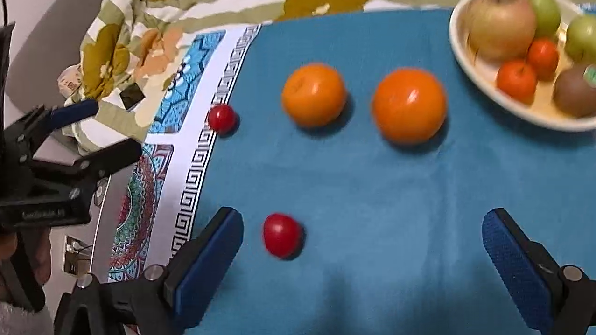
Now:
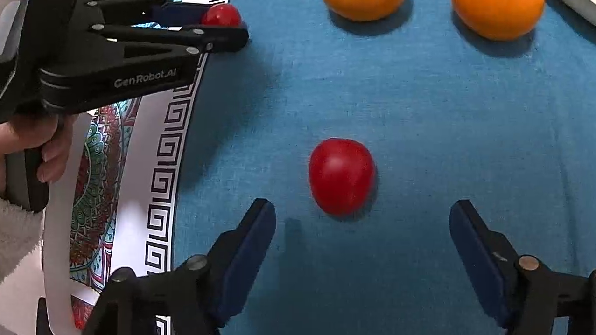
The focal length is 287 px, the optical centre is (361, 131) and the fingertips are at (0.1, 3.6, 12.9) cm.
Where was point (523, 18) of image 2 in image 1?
[423, 130]
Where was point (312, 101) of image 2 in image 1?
[274, 183]
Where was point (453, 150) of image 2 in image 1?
[355, 229]
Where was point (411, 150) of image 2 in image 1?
[328, 225]
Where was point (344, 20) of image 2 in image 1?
[300, 125]
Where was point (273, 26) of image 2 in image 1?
[258, 120]
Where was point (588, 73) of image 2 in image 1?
[497, 166]
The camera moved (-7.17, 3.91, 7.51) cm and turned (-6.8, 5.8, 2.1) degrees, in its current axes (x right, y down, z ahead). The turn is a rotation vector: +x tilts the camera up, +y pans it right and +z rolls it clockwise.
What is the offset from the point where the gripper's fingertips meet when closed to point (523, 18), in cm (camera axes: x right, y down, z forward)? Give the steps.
Match in image 1: (423, 130)
Lens distortion: too large to triangulate
Depth by eye ≈ 13.5 cm
Right of the camera ≈ 9.2 cm
Down from the camera ≈ -6.4 cm
From the fingertips = (right, down, depth) - fingertips = (9.2, -6.4, 13.5) - (0.1, 3.6, 12.9) = (9.1, -10.0, 0.6) cm
Would closing now pinch that exact spot? no
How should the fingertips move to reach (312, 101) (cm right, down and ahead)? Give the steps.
Match in image 1: (274, 183)
Lens distortion: small
Corrected for the turn = (274, 183) rotated by (6.8, -5.8, -2.1) degrees = (244, 153)
Disparity in x = 244 - 312 = -68 px
Pixels from centre = 244 - 361 = -117 px
Depth = (focal length · move right - pixels from centre · move ahead) / disparity = (287 · (-7.17) - (-117) · 7.51) / (-68) = (-2057.79 - (-878.67)) / (-68) = -1179.12 / (-68) = 17.3 cm
Right of the camera = (x - centre x) · depth / focal length = (312 - 361) · 17.3 / 287 = -3.0 cm
Down from the camera = (y - centre y) · depth / focal length = (101 - 131) · 17.3 / 287 = -1.8 cm
From the fingertips = (right, down, depth) - fingertips = (-3.0, -1.8, 17.3) - (0.1, 3.6, 12.9) = (-3.1, -5.4, 4.4) cm
Would closing now pinch that exact spot? no
